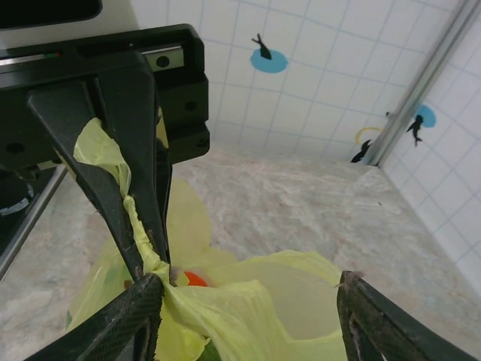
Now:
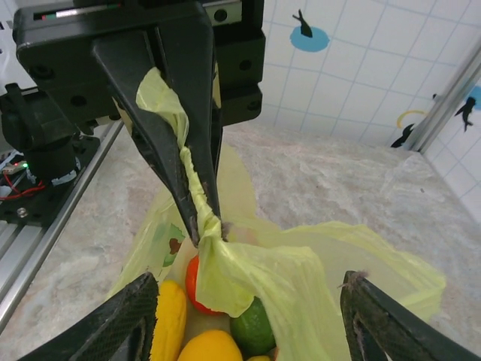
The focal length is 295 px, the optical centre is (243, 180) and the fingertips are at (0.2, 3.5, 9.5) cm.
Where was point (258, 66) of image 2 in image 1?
[203, 106]
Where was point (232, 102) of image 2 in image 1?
[180, 141]
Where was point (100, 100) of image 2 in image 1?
[39, 147]
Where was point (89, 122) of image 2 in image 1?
[29, 167]
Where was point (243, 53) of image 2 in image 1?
[188, 95]
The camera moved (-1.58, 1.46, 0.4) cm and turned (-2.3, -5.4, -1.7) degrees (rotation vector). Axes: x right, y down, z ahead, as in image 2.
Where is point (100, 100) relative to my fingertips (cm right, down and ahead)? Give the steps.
In image 1: (39, 147)
Lens distortion: small
With the camera's turn undone = (39, 147) rotated by (2.3, 5.4, 1.7) degrees = (78, 132)
Disparity in y = 132 - 100 = 32 px
Pixels from centre = 132 - 180 = -48 px
Depth = (focal length · move down - pixels from centre · move ahead) / disparity = (295 · 1.46 - (-48) · 0.4) / 32 = (430.7 - (-19.2)) / 32 = 449.9 / 32 = 14.1 cm
Right of the camera = (x - centre x) · depth / focal length = (100 - 243) · 14.1 / 295 = -6.8 cm
Down from the camera = (y - centre y) · depth / focal length = (100 - 180) · 14.1 / 295 = -3.8 cm
From the fingertips = (right, down, depth) - fingertips = (-6.8, -3.8, 14.1) - (0.2, 3.5, 9.5) = (-7.0, -7.3, 4.6) cm
Between the fingers? no
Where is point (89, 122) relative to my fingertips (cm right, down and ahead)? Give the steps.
In image 1: (29, 167)
Lens distortion: small
With the camera's turn undone = (29, 167) rotated by (2.3, 5.4, 1.7) degrees = (69, 151)
Disparity in y = 151 - 122 = 29 px
Pixels from centre = 151 - 180 = -29 px
Depth = (focal length · move down - pixels from centre · move ahead) / disparity = (295 · 1.46 - (-29) · 0.4) / 29 = (430.7 - (-11.6)) / 29 = 442.3 / 29 = 15.3 cm
Right of the camera = (x - centre x) · depth / focal length = (89 - 243) · 15.3 / 295 = -8.0 cm
Down from the camera = (y - centre y) · depth / focal length = (122 - 180) · 15.3 / 295 = -3.0 cm
From the fingertips = (right, down, depth) - fingertips = (-8.0, -3.0, 15.3) - (0.2, 3.5, 9.5) = (-8.2, -6.5, 5.8) cm
Between the fingers? no
